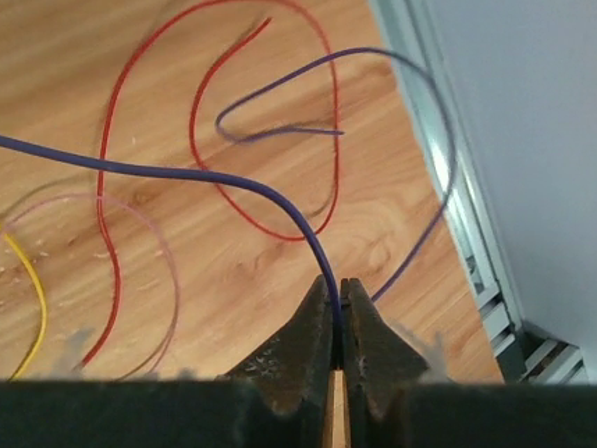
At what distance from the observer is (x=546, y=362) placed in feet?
1.352

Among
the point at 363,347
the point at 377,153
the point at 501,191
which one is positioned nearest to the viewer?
the point at 363,347

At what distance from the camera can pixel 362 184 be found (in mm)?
290

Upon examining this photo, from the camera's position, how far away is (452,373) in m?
0.343

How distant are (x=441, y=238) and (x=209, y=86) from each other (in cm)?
16.5

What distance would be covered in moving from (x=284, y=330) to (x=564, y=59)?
26.0cm

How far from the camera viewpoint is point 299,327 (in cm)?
10.6

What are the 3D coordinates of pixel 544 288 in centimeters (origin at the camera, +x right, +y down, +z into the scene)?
(19.0, 5.0, 40.4)

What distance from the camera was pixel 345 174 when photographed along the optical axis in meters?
0.284

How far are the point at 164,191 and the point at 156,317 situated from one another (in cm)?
5.7

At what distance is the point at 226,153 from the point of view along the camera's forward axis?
252 mm

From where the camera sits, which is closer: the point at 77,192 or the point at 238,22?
the point at 77,192

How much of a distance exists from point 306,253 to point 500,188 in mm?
180

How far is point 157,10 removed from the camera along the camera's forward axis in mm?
230

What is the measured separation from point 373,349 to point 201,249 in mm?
170

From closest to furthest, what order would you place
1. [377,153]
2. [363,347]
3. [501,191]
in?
1. [363,347]
2. [377,153]
3. [501,191]

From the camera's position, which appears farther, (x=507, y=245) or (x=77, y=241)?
(x=507, y=245)

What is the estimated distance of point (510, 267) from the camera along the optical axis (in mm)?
390

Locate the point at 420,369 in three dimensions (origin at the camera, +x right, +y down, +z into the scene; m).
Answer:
(0.019, 0.023, 0.085)

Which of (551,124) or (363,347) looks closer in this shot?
(363,347)

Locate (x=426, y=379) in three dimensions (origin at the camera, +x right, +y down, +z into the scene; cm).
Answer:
(1.9, 2.3, 8.0)

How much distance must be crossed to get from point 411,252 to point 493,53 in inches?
5.27

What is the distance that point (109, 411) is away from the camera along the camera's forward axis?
0.034 meters
